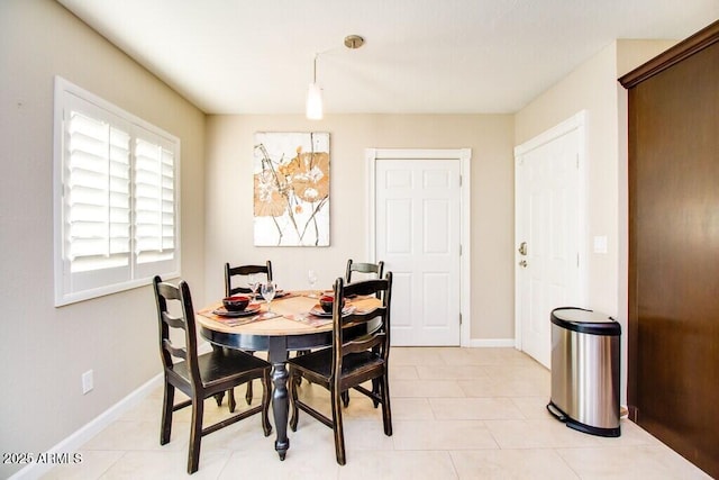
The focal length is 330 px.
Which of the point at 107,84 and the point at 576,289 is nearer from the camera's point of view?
the point at 107,84

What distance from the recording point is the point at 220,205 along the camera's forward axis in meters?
3.55

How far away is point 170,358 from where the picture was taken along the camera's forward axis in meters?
1.91

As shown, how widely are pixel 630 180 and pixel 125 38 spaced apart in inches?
134

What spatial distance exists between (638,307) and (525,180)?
158 cm

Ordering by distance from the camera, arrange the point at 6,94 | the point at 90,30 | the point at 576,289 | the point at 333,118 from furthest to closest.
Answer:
1. the point at 333,118
2. the point at 576,289
3. the point at 90,30
4. the point at 6,94

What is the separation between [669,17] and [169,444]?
3.84 metres

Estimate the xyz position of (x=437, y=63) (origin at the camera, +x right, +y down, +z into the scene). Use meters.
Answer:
(0.58, -1.31, 2.48)

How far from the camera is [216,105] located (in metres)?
3.28

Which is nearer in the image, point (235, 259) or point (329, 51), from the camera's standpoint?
point (329, 51)

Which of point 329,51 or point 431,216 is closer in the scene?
point 329,51

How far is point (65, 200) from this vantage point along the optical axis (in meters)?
1.83

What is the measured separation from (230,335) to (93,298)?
40.6 inches

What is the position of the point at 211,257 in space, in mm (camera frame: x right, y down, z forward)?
(-1574, 191, 3559)

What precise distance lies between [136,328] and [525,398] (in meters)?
2.89

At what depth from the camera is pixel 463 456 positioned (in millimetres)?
1805

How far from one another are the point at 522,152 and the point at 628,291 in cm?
168

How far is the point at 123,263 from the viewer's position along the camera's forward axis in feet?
7.53

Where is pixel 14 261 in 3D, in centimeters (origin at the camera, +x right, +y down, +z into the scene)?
(-164, 10, 158)

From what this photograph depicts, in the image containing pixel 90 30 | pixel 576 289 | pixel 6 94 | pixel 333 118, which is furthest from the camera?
pixel 333 118

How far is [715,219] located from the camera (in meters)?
1.68

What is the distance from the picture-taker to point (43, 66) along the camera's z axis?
173 centimetres

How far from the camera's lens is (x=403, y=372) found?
2.91m
